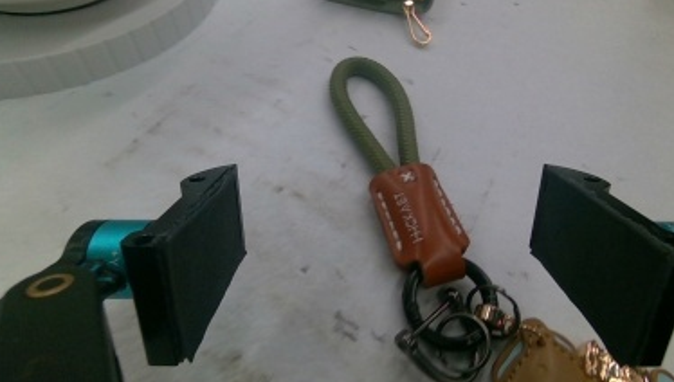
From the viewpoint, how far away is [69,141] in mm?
143

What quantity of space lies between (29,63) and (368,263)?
14.3 centimetres

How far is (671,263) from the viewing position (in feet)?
0.198

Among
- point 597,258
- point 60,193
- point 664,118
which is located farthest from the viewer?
point 664,118

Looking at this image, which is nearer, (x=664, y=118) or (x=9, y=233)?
(x=9, y=233)

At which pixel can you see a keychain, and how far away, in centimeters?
[417, 215], 12.0 centimeters

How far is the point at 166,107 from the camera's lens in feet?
0.511

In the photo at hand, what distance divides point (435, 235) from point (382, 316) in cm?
2.9

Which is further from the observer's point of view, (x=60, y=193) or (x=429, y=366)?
(x=60, y=193)

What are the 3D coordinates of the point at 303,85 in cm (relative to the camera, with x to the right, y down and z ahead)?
(-1.4, -4.5, 16.8)

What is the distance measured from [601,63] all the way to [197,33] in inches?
8.00

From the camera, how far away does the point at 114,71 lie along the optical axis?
0.163 metres

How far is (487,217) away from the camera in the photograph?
0.451 feet

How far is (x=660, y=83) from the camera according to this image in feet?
0.624

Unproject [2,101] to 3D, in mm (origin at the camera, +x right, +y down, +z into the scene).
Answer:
(-126, -34, 152)

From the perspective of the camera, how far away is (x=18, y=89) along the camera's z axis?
15.1cm

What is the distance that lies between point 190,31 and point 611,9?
0.800ft

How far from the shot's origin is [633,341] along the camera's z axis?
67 mm
